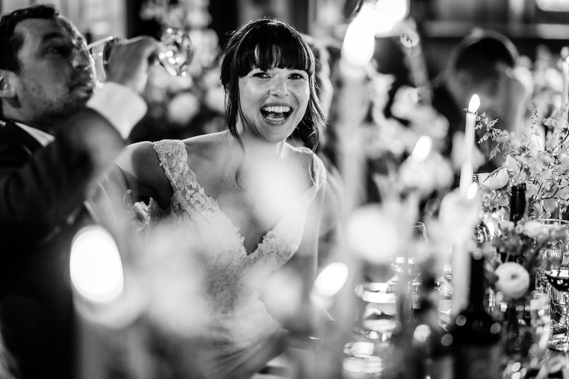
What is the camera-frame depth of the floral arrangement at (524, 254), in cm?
210.7
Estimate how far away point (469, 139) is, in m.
1.967
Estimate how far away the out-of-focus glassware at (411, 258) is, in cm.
222.3
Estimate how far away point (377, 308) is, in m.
2.065
